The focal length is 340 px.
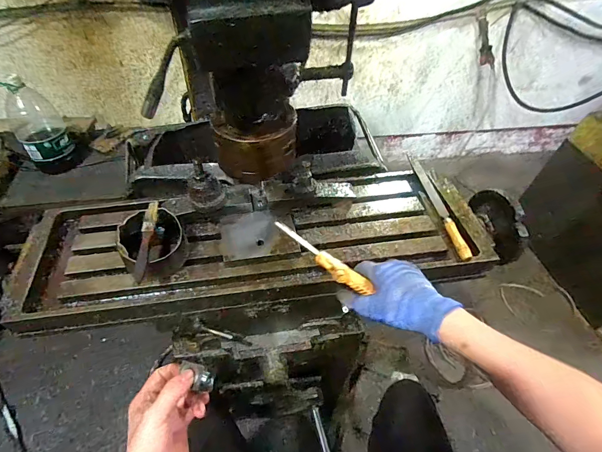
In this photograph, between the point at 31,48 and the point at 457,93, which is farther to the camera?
the point at 457,93

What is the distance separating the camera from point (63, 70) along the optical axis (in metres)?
1.413

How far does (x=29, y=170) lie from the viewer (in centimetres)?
128.6

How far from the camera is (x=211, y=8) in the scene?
0.319 m

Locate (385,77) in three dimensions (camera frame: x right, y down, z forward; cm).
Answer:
(41.3, -74.0, 174.3)

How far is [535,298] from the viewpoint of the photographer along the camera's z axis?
1538 mm

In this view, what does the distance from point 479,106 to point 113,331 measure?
2194mm

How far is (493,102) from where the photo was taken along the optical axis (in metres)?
1.964

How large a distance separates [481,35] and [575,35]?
0.494m

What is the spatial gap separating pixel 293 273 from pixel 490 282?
1.332 m

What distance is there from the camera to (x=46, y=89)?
142.5 cm

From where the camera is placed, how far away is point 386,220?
64.0 centimetres

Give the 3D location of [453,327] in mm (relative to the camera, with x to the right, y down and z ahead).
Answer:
(172, 116, 406)

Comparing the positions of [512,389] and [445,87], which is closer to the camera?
[512,389]

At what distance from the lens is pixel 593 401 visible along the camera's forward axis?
34.0cm

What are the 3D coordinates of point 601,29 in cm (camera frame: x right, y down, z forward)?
(139.6, -92.3, 174.3)

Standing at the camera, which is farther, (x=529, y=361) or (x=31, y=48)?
(x=31, y=48)

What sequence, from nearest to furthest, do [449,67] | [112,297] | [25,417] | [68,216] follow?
[112,297], [68,216], [25,417], [449,67]

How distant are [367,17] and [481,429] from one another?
162.0cm

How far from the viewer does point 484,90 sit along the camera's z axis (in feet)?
6.212

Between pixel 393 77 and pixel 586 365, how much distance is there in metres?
1.485

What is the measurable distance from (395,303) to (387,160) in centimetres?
176.2

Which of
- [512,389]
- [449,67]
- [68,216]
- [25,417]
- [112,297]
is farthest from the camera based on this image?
[449,67]
